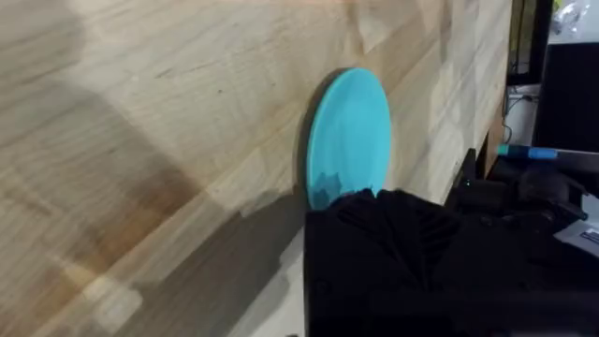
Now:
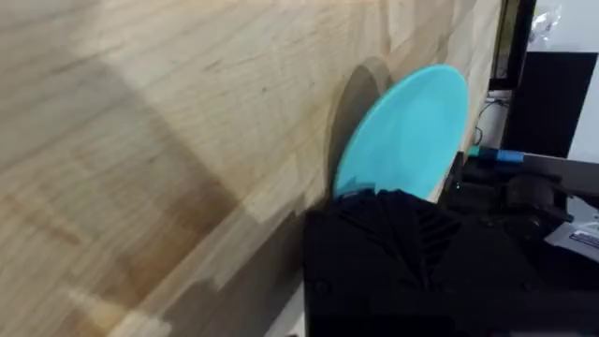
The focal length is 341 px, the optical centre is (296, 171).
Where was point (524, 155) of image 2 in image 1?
[558, 152]
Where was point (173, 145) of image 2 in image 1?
[131, 138]
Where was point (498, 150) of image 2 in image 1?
[529, 147]
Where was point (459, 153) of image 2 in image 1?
[470, 149]
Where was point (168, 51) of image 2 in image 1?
[121, 62]
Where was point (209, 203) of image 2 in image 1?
[170, 188]
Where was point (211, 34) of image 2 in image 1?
[161, 47]
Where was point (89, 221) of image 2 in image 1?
[58, 197]
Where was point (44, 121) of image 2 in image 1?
[17, 119]
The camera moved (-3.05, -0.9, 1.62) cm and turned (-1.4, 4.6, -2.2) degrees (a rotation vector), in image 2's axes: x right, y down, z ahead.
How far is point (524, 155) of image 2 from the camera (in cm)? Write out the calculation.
Same point in image 1: (558, 152)
Lens distortion: small
Corrected for the turn = (558, 152) rotated by (1.4, -4.6, 2.2) degrees = (518, 154)
Parallax in x = 518 - 524 = -6 px, too small to triangulate
Depth by eye ~ 212.9 cm
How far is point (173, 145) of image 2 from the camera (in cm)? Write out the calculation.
Same point in image 1: (131, 138)
Lens distortion: small
Corrected for the turn = (131, 138) rotated by (1.4, -4.6, 2.2) degrees = (97, 121)
Parallax in x = 97 - 173 = -76 px
Pixels from centre = 97 - 296 = -199 px
Depth = (focal length * move right - pixels from centre * move ahead) / parallax = (341 * (-3.05) - (-199) * 1.62) / (-76) = (-1040.05 - (-322.38)) / (-76) = -717.67 / (-76) = 9.4 cm
